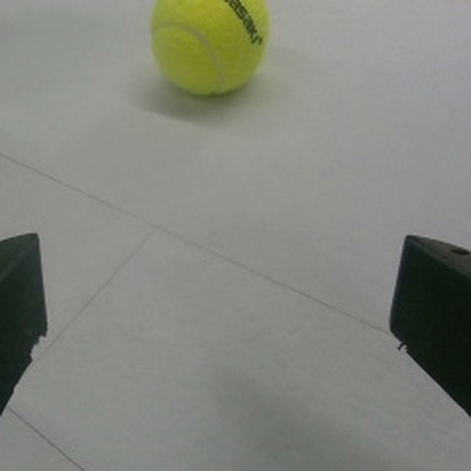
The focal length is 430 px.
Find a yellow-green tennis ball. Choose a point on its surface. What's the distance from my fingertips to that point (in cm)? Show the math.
Where the fingertips would meet: pixel (211, 260), depth ≈ 11.2 cm
Yellow-green tennis ball: pixel (209, 32), depth ≈ 21.5 cm
Forward = object depth − fingertip depth = 21.5 − 11.2 = 10.3 cm
Right of the fingertips ≈ 0.7 cm
Down from the fingertips ≈ -10.9 cm
Distance = √(forward² + right² + down²) = √(10.3² + 0.7² + (-10.9)²) = 15.0 cm
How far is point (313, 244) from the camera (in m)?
0.18
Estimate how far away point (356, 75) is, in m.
0.27
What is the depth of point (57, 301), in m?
0.17
